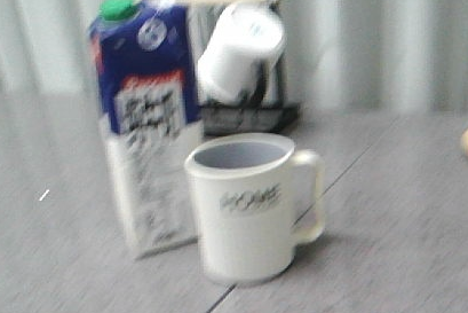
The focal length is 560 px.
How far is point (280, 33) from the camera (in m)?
0.706
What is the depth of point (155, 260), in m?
0.499
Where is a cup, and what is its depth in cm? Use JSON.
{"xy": [240, 175], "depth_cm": 40.6}
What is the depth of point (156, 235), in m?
0.500
